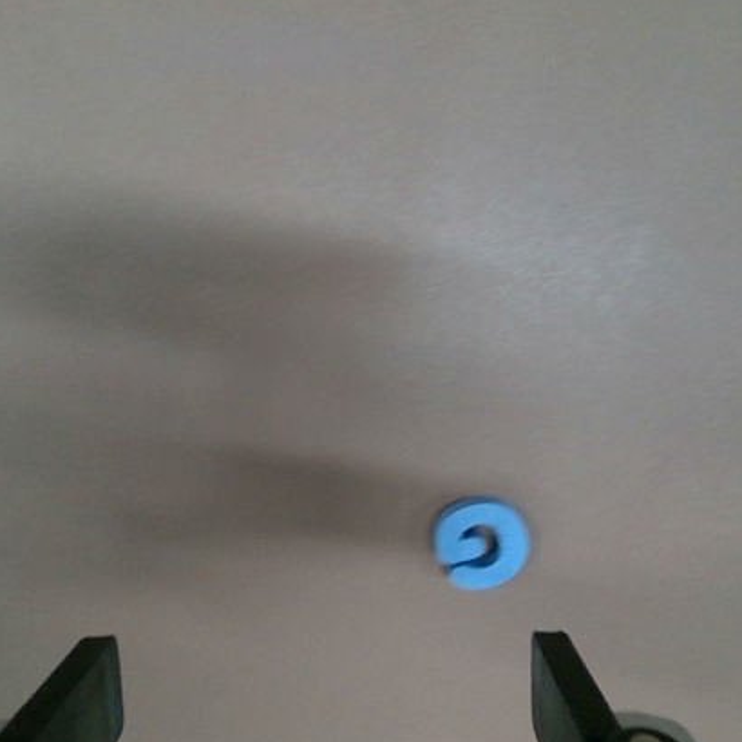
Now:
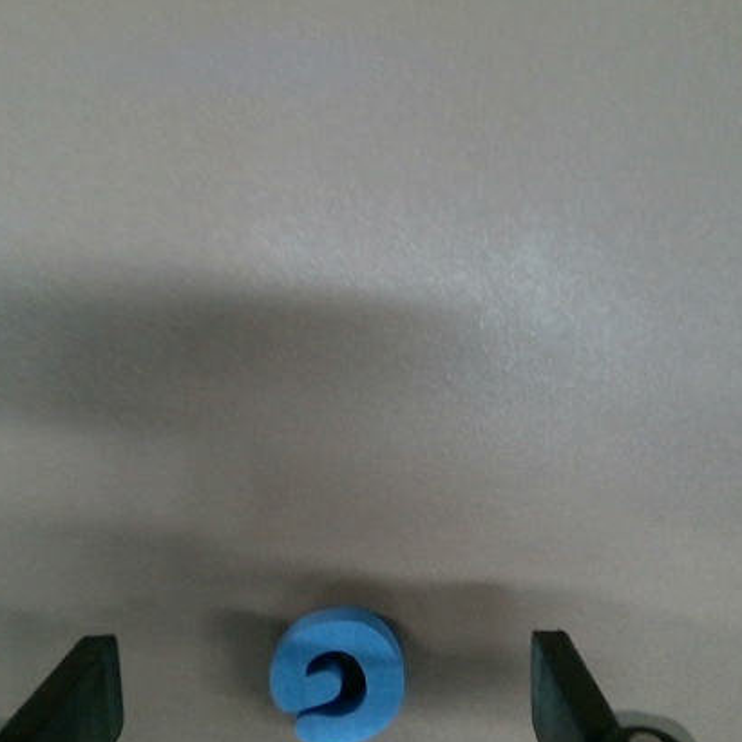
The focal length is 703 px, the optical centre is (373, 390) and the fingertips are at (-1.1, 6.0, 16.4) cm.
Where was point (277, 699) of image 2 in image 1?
[439, 553]
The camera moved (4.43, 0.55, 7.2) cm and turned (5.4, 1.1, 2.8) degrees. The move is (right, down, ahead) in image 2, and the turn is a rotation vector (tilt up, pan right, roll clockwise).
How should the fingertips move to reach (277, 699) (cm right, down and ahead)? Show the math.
Same point in image 1: (439, 553)
Lens distortion: small
With the camera's turn undone = (439, 553) rotated by (-5.4, -1.1, -2.8) degrees = (437, 621)
Shift in x = 437 - 277 = 160 px
Pixels from centre = 437 - 373 = 64 px
Depth = (focal length * move right - pixels from centre * move ahead) / shift = (703 * 4.43 - 64 * 7.2) / 160 = (3114.29 - 460.8) / 160 = 2653.49 / 160 = 16.6 cm
Right of the camera = (x - centre x) * depth / focal length = (277 - 373) * 16.6 / 703 = -2.3 cm
Down from the camera = (y - centre y) * depth / focal length = (699 - 390) * 16.6 / 703 = 7.3 cm
From the fingertips = (right, down, depth) - fingertips = (-2.3, 7.3, 16.6) - (-1.1, 6.0, 16.4) = (-1.2, 1.3, 0.2) cm
Between the fingers? maybe
